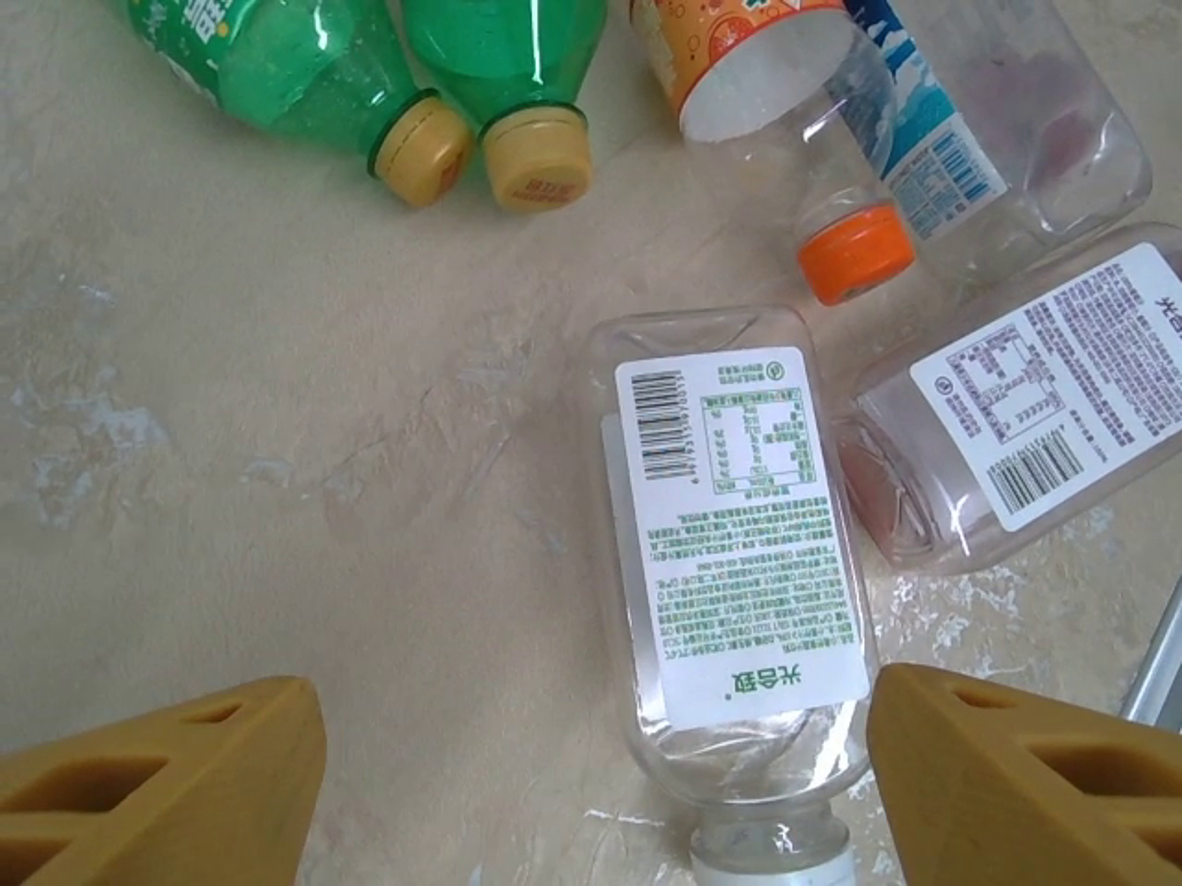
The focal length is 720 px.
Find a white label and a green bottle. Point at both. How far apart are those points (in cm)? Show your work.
White label: at (1048, 397), depth ≈ 20.1 cm
Green bottle: at (510, 59), depth ≈ 20.4 cm
Gap across the image ≈ 18.0 cm
Depth gap = 20.4 - 20.1 = 0.3 cm
Total distance = √(gap across the image² + depth gap²) = √(18.0² + 0.3²) = 18.0 cm
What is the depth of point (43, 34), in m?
0.235
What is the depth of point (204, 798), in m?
0.068
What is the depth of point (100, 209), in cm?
22.5
